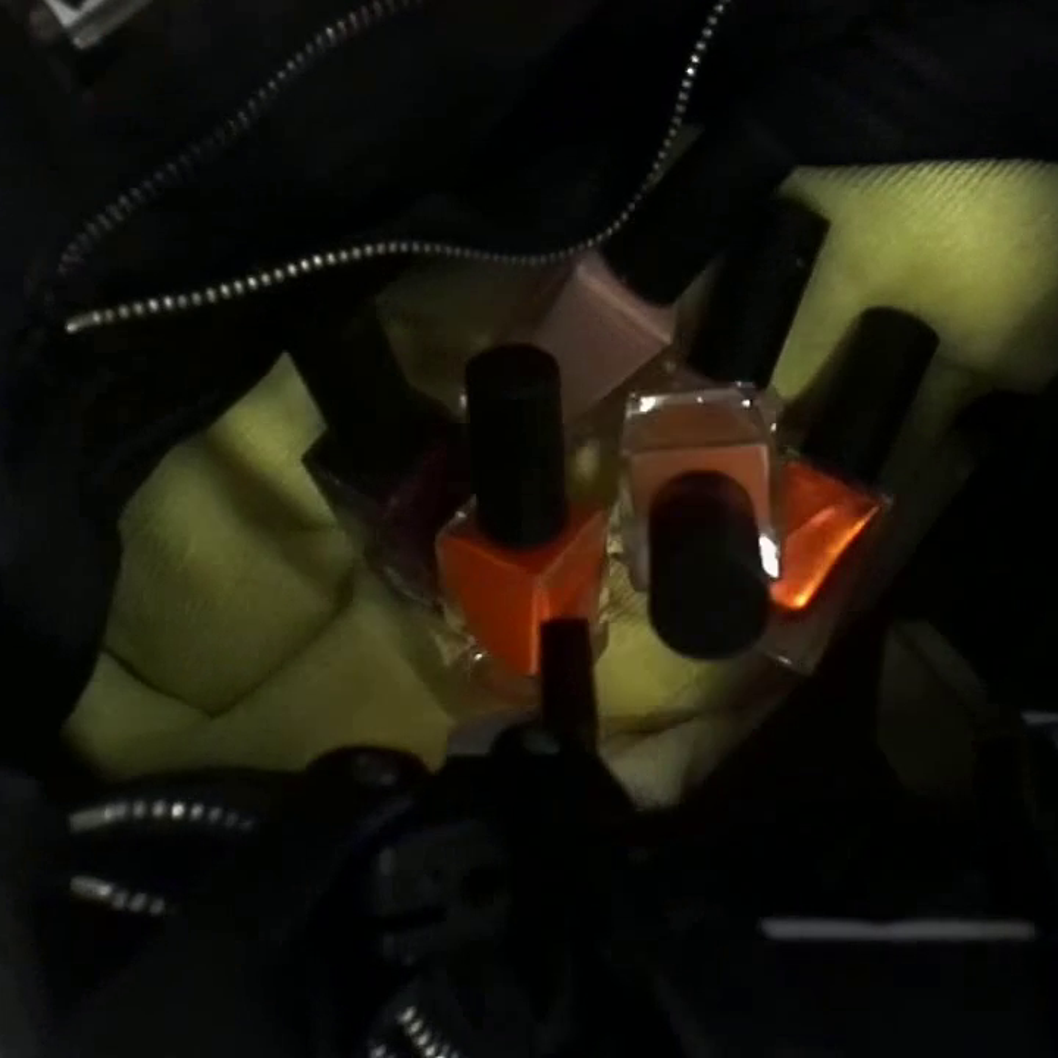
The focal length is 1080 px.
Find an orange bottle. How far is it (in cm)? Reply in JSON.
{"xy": [523, 545], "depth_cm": 20.1}
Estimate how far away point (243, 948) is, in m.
0.09
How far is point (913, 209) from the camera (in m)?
0.23
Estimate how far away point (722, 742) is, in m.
0.25
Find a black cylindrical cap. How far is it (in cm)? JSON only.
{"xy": [766, 274], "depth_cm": 21.8}
